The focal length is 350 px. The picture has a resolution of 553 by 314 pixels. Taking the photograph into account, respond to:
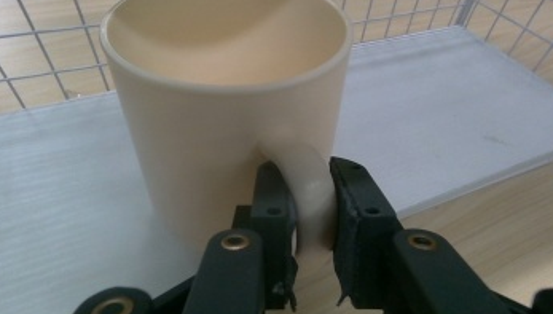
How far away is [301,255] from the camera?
0.091 metres

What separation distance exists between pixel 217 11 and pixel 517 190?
207 millimetres

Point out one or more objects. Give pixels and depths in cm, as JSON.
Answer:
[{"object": "cream mug", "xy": [225, 94], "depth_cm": 8.4}]

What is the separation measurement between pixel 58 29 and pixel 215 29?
100mm

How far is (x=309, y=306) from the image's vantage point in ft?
0.522

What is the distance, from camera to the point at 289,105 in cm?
9.2

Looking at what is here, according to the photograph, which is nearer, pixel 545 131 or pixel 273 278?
pixel 273 278

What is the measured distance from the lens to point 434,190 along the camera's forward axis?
19.1 centimetres

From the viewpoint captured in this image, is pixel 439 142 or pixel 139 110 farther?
pixel 439 142

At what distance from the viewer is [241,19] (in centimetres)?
16.7

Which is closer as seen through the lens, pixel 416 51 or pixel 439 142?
pixel 439 142

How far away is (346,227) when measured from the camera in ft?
0.267

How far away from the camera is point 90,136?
201mm

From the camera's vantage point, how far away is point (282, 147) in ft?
0.317

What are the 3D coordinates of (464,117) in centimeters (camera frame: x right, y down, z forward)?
(13.0, -2.7, 23.8)

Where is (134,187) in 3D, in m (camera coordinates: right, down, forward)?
(-0.074, 0.016, 0.179)

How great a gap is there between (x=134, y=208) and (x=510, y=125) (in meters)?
0.245

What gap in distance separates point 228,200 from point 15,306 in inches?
3.96
